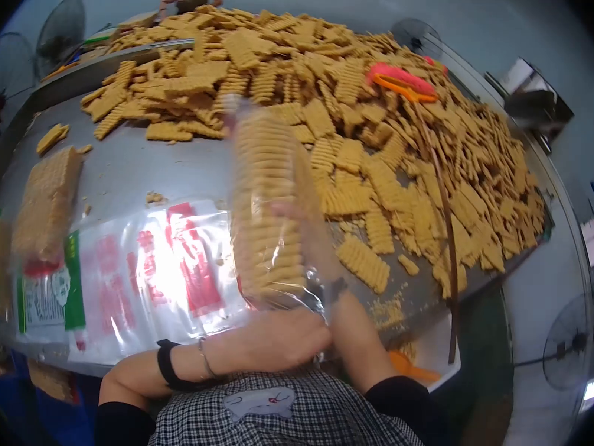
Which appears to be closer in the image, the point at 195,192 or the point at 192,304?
the point at 192,304

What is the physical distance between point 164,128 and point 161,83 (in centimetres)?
14.9

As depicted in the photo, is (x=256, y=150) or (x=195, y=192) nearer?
(x=256, y=150)

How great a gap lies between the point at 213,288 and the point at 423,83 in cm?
100.6

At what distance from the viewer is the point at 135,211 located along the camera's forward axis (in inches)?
18.47

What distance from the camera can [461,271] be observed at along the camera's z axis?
0.604m

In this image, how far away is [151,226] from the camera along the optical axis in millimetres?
454

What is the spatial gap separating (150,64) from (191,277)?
814mm

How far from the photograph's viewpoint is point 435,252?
2.057 feet

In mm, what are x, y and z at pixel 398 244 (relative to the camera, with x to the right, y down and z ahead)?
(298, 65, 628)

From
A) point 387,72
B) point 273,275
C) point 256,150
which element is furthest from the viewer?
point 387,72

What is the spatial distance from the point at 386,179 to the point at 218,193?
47.4 cm

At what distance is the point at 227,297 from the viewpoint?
0.442m

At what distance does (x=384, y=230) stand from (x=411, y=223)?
10.6 cm

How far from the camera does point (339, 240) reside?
57.8cm

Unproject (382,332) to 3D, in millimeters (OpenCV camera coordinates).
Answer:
(202, 258, 468)

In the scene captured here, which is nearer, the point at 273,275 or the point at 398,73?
the point at 273,275

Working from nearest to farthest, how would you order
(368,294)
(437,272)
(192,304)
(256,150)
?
(256,150) < (192,304) < (368,294) < (437,272)

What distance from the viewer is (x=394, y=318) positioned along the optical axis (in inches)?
19.92

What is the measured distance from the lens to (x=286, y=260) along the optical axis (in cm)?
31.4

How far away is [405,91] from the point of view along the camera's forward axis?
2.245 feet

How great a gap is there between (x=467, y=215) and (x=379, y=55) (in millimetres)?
799

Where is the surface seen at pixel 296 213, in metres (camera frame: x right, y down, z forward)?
(0.000, -0.014, 0.355)
